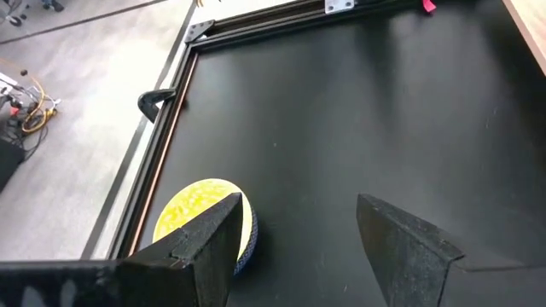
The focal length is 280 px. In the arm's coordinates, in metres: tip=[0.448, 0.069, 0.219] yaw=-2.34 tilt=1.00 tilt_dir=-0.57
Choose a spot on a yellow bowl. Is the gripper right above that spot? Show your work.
Yellow bowl: pixel (189, 201)
Going straight down, the gripper lands at: (350, 294)
Gap right in the image ≈ -0.174 m
Gap up in the image ≈ 0.107 m
Image right, in the arm's axes = (cos(yaw), sin(yaw)) = (cos(-2.34), sin(-2.34)) = (-0.696, -0.718)
Image up, in the arm's axes = (-sin(yaw), cos(yaw)) = (0.718, -0.696)
Move = gap right * image right + gap up * image up = -0.174 * (-0.696, -0.718) + 0.107 * (0.718, -0.696) = (0.198, 0.050) m
New position = tip + move = (0.448, 0.069) + (0.198, 0.050) = (0.646, 0.119) m
Distance to move = sqrt(0.198^2 + 0.050^2) = 0.204 m
Lined up (within 0.02 m)? 0.204 >= 0.02, so no
